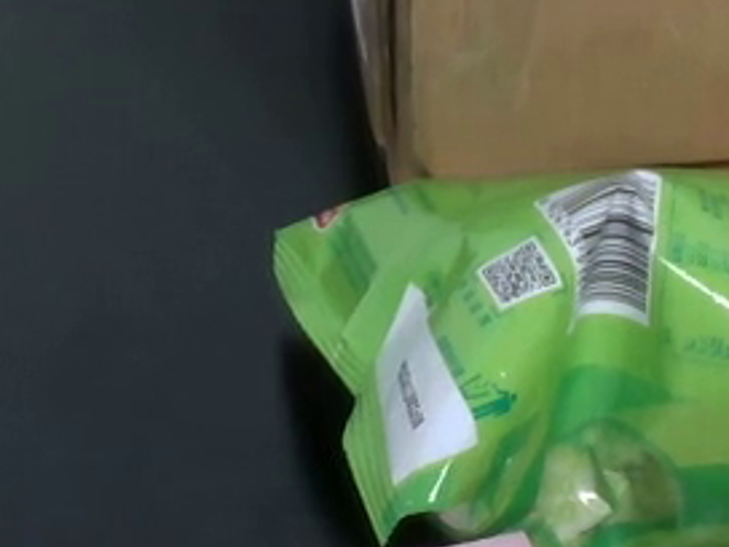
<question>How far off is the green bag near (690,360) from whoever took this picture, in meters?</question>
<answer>0.345m</answer>
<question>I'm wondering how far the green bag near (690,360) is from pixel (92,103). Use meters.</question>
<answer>0.232m</answer>
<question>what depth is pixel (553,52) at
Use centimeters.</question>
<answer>38.9cm</answer>
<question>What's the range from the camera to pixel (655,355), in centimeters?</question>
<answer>34.6cm</answer>
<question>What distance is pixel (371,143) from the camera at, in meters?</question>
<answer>0.486m</answer>
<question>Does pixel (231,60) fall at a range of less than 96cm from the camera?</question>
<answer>Yes</answer>
